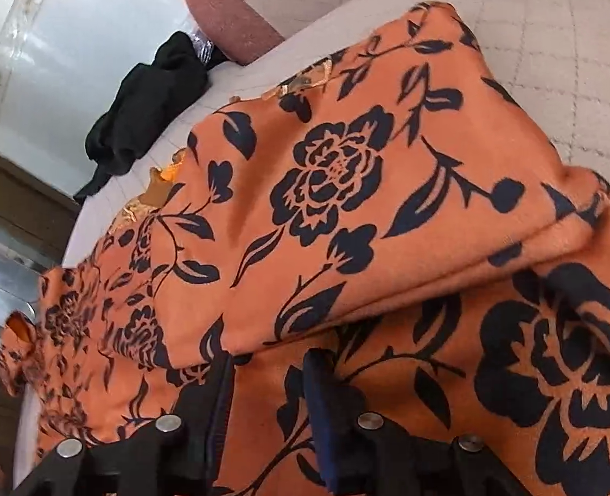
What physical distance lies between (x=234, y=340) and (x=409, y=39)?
19.9 cm

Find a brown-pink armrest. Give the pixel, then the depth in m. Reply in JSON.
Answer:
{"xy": [227, 13], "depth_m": 0.361}

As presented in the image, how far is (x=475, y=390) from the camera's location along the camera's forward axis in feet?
0.322

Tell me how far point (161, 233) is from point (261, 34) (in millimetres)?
323

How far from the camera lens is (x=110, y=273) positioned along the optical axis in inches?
10.88

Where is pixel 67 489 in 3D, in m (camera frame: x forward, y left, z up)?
(0.043, 0.049, -0.051)

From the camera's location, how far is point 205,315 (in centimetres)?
16.3

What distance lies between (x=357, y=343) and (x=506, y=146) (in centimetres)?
10.1

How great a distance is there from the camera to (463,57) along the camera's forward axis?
0.462 feet

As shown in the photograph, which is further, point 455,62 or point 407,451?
point 455,62

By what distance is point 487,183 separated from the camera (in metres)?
0.110

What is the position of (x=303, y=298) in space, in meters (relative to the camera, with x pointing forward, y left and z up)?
(0.134, 0.000, -0.020)

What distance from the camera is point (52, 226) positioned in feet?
2.979

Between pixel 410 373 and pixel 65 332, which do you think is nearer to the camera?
pixel 410 373

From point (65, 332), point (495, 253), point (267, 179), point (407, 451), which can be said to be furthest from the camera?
point (65, 332)

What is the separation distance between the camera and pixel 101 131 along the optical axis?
45.4 cm

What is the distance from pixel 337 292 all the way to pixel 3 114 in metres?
1.217

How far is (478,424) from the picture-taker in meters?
0.091
